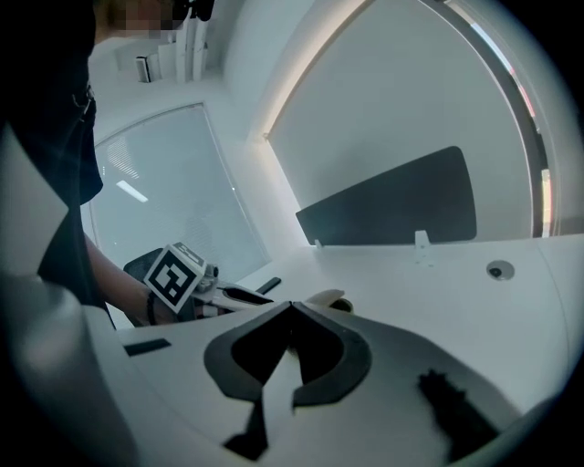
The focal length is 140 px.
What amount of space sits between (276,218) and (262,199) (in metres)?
0.189

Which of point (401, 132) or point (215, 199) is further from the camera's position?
point (215, 199)

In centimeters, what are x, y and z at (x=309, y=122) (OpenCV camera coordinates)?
(9.5, -61.9, 64.7)

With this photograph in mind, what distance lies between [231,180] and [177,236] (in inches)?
22.58

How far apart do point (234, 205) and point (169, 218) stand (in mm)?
489

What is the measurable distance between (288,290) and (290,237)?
633 mm

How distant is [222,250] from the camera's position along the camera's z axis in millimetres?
924

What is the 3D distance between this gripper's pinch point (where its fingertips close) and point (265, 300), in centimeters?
13.9

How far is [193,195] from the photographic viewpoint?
860 mm

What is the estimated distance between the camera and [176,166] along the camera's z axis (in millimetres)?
801

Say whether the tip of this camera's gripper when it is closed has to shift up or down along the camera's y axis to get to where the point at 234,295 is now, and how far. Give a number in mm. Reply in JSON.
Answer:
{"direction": "down", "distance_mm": 55}

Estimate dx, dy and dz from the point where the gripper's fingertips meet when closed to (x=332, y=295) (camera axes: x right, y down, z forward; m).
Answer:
(0.081, 0.063, 0.129)

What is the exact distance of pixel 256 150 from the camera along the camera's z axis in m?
1.037

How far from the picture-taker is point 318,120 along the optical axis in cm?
60.1

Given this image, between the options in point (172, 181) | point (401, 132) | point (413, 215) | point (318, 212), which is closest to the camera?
point (413, 215)

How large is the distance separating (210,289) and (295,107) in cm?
98.1

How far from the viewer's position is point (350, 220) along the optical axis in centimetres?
52.7

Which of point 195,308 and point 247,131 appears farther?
point 247,131

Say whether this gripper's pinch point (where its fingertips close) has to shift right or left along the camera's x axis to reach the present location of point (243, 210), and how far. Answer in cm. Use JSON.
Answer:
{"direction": "left", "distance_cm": 36.5}

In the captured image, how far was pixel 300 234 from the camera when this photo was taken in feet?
3.705

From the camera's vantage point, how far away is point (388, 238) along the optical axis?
0.423m

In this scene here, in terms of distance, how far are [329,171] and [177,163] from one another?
1.110 meters

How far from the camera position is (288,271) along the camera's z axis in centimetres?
67.4

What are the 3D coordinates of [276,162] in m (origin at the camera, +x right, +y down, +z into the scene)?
(-0.142, -0.597, 1.088)

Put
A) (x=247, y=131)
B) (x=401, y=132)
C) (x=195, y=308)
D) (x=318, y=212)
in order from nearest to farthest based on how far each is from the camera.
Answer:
(x=195, y=308), (x=401, y=132), (x=318, y=212), (x=247, y=131)

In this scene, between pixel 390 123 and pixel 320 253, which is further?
pixel 320 253

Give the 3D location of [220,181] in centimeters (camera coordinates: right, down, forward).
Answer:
(-54.7, -38.7, 93.5)
